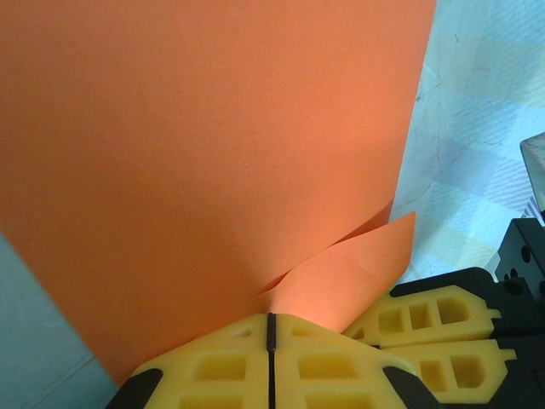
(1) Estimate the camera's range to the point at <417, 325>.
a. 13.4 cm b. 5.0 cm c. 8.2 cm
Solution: a.
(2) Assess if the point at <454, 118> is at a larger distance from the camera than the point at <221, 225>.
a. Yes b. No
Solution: a.
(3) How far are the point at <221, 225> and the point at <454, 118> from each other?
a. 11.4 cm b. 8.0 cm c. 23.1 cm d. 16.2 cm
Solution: a.
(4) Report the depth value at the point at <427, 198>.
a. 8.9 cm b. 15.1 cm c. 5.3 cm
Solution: b.
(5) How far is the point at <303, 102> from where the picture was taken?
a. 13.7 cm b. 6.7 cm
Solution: b.
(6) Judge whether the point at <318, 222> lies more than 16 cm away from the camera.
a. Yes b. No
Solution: b.
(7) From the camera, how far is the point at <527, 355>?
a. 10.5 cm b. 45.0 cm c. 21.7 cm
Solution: a.
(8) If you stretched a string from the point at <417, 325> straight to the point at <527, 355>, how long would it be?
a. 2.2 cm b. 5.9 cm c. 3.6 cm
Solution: c.
